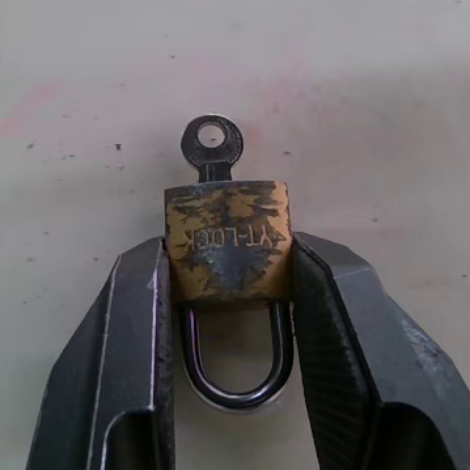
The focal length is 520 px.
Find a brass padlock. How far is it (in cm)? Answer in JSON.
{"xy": [228, 244], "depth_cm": 9.3}
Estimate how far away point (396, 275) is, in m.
0.109
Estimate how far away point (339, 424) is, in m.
0.069
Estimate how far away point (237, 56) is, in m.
0.127
